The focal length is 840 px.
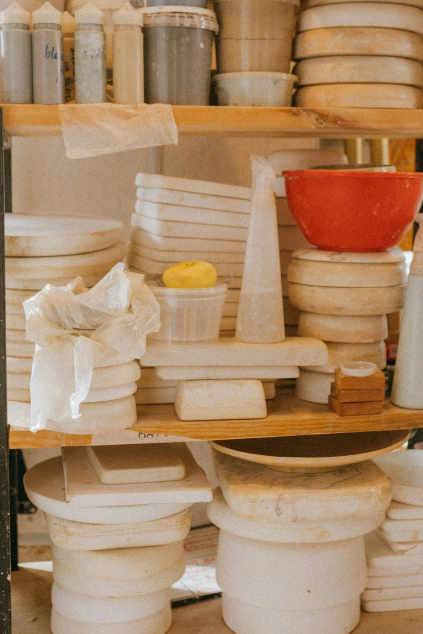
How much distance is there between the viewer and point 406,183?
5.32ft

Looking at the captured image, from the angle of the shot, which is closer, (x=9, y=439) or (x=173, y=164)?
(x=9, y=439)

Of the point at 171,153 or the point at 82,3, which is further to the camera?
the point at 171,153

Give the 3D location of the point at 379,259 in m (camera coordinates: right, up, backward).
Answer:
(0.34, 0.12, -1.68)

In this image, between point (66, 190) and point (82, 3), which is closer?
point (82, 3)

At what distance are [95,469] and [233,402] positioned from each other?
0.33 meters

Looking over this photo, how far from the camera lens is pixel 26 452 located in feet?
7.48

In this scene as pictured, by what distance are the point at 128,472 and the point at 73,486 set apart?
11cm

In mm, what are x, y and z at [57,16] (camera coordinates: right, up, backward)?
(-272, 530, -1460)

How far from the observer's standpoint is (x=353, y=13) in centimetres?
159

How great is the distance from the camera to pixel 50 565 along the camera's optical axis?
85.1 inches

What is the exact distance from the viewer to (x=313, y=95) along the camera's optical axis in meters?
1.63

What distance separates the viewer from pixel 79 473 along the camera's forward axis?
172cm

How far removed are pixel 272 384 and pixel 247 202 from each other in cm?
38

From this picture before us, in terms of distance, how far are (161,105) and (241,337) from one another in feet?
1.59

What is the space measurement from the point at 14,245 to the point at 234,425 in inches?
20.8

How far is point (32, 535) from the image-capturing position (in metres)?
2.42

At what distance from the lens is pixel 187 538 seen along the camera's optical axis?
2.27m

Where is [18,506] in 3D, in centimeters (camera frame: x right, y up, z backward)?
(-52, -51, -229)

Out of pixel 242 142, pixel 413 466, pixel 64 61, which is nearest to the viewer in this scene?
pixel 64 61

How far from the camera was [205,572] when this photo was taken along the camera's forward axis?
2.09 m

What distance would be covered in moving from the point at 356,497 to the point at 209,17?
0.97 m

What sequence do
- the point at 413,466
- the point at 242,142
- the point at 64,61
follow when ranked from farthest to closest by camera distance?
the point at 242,142 > the point at 413,466 > the point at 64,61
